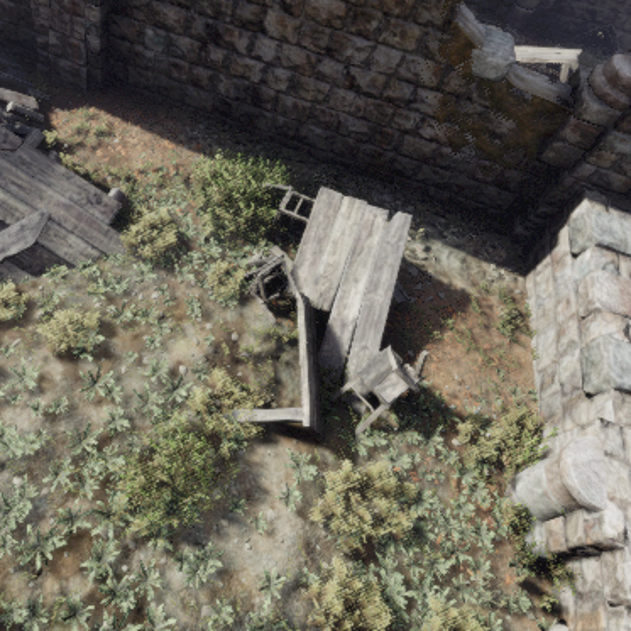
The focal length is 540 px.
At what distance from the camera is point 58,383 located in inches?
253

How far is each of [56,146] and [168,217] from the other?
2440 mm

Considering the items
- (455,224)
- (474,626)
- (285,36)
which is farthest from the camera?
(455,224)

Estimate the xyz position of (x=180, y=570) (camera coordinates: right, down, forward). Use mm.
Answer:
(-1439, 2582, 5897)

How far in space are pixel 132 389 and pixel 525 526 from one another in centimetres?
504

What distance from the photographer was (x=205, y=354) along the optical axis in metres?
7.28

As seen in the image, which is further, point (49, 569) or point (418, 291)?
point (418, 291)

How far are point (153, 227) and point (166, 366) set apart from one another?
2390 mm

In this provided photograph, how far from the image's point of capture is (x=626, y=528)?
6342mm

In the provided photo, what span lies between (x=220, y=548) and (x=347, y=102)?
6.88 metres

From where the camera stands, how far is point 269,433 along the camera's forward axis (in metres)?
7.03

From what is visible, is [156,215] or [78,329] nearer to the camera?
[78,329]

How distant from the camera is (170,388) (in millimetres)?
6821

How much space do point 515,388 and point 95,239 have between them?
645 cm

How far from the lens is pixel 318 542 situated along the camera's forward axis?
21.6ft

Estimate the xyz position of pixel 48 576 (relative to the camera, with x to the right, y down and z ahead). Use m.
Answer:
(-2.68, 2.56, 5.50)

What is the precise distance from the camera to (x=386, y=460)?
736 centimetres

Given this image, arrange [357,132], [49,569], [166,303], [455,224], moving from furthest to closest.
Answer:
[455,224] > [357,132] > [166,303] > [49,569]

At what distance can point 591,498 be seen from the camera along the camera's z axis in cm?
638

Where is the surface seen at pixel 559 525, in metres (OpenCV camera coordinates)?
(2.64, 2.26, 7.00)

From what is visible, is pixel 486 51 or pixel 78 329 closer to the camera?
pixel 78 329

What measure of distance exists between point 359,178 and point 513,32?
795 cm

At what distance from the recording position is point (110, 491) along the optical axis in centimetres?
607
